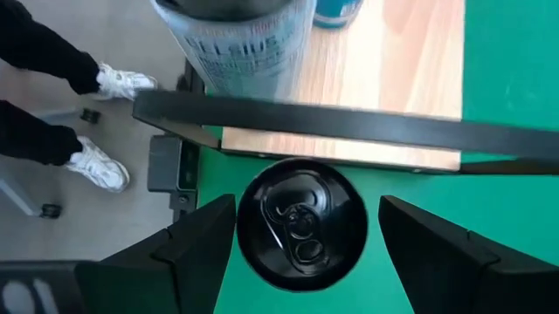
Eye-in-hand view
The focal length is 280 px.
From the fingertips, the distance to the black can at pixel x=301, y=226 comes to 9 millimeters.
